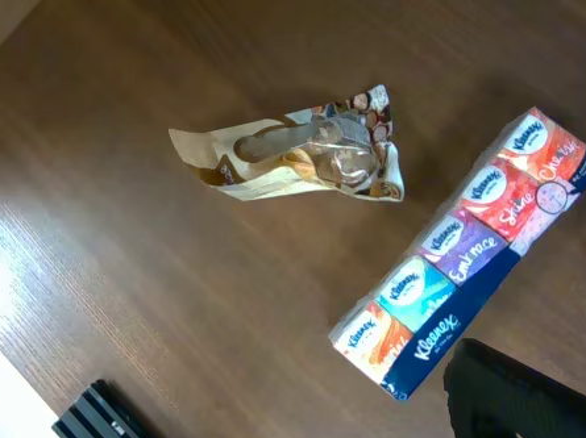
Compute the norm of the vector from the long tissue pack located at (469, 268) to the crumpled beige snack packet located at (304, 163).

0.162 metres

At what distance from the camera does the long tissue pack appear?

0.350 metres

Is the long tissue pack more than 0.2 metres in width? Return a boolean.

False

wondering how long the long tissue pack is

0.264 metres

How far from the camera would you say the crumpled beige snack packet is?

0.383 metres

